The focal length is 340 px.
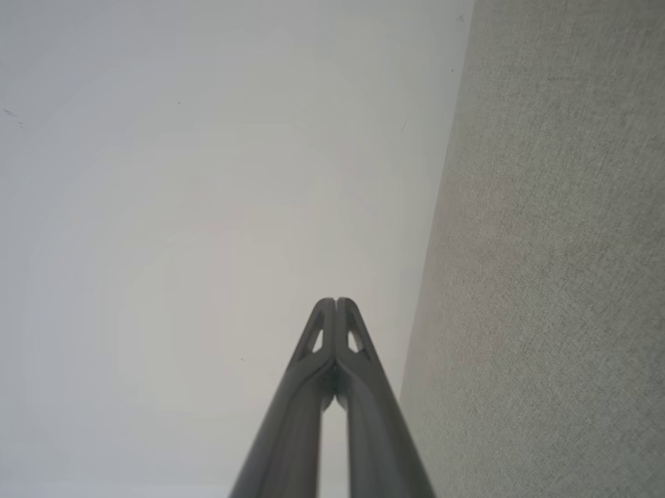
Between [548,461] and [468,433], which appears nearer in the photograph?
[548,461]

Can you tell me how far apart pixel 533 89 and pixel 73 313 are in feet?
2.343

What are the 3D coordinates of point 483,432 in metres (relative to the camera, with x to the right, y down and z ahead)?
(0.115, 0.140, 0.256)

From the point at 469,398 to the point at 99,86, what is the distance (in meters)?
0.569

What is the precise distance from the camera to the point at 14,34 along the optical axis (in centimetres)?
40.5

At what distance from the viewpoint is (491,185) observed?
248mm

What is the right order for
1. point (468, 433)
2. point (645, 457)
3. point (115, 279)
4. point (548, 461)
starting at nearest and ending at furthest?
point (645, 457) → point (548, 461) → point (468, 433) → point (115, 279)

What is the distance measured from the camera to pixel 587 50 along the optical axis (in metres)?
0.158

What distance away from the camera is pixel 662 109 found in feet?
0.402

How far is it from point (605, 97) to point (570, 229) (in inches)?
2.44

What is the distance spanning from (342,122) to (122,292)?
0.461 meters

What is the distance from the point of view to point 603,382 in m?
0.150

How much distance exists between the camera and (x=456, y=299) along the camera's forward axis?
1.003ft

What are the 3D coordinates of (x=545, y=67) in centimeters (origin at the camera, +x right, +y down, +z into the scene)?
(12.1, -10.3, 18.9)

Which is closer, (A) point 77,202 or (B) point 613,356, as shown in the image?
(B) point 613,356

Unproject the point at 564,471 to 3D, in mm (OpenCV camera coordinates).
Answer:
(122, 117, 174)

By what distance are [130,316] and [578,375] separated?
0.644 meters

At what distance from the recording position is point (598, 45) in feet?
0.498

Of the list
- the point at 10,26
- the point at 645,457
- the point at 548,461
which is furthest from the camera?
the point at 10,26

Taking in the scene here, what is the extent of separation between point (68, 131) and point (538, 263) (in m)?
0.582

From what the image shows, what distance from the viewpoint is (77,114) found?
1.488ft

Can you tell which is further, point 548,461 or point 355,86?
point 355,86

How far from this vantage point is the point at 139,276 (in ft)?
1.853
